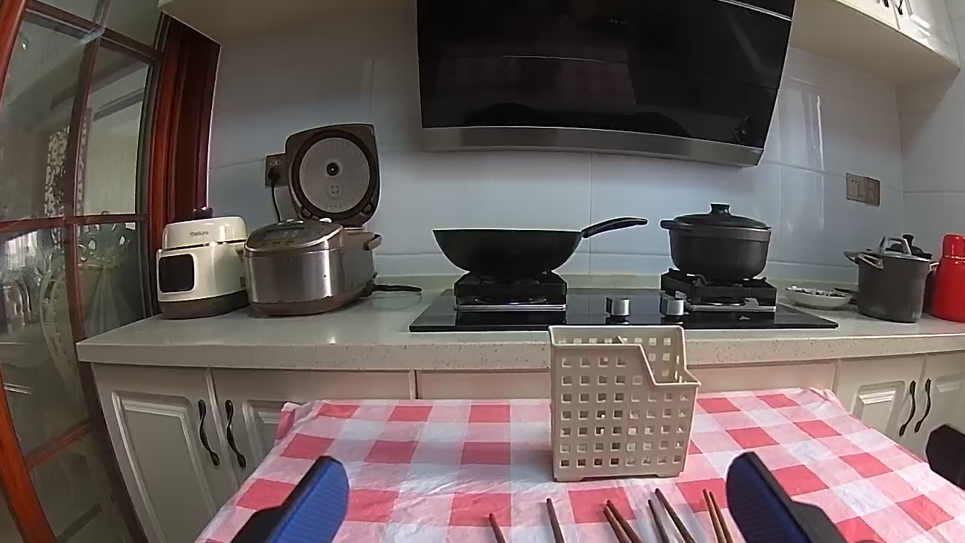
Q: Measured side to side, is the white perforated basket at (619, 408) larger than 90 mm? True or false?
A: True
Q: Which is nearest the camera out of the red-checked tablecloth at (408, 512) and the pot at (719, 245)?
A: red-checked tablecloth
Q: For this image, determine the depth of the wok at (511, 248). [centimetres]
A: 83
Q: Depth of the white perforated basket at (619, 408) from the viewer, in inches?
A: 17
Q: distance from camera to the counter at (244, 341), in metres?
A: 0.65
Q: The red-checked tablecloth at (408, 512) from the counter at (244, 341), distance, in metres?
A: 0.47
